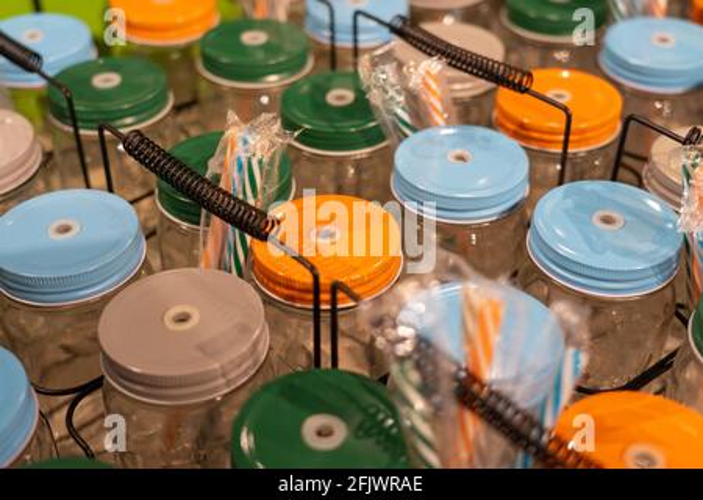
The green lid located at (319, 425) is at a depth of 56.9 centimeters.
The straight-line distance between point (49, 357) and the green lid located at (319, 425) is 19.4 centimeters.
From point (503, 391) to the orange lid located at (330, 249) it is 13.9 centimeters.
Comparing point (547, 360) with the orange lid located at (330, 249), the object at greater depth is the orange lid located at (330, 249).
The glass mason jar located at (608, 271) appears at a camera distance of 64.1 centimeters.
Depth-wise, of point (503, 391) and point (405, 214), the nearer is point (503, 391).
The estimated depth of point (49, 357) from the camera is 70.0 centimeters.
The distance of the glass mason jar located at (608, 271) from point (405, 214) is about 11.5 centimeters.
